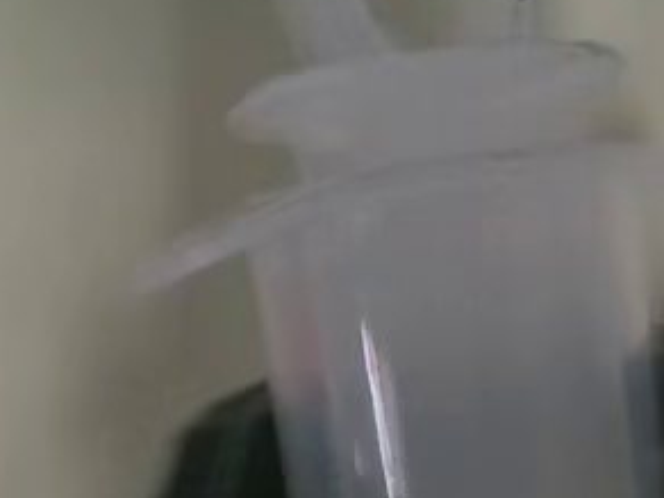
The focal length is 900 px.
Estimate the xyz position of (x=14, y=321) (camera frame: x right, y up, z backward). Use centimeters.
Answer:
(-4.2, -1.0, -11.9)

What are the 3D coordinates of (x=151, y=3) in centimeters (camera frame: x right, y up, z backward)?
(-2.2, 3.0, -11.5)

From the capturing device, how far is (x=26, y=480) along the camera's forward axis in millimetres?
117

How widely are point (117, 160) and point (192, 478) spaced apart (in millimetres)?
55

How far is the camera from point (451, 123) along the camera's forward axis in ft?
0.258

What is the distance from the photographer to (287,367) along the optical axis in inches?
3.21

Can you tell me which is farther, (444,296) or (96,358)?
(96,358)

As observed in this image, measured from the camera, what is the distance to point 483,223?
7.7cm

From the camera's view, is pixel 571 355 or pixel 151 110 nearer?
pixel 571 355

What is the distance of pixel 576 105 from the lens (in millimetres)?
83

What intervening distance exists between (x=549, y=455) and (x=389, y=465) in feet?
0.046

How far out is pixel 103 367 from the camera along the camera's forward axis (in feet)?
0.375

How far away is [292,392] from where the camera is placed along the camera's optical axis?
0.080 metres

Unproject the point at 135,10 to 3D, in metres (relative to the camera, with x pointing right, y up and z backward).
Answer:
(-0.025, 0.030, -0.116)

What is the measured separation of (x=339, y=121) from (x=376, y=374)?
0.90 inches

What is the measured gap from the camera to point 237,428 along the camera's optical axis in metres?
0.077

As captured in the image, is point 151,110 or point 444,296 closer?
point 444,296

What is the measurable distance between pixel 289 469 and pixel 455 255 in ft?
0.079

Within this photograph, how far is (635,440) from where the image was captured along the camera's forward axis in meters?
0.079

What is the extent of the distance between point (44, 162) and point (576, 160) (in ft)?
0.234
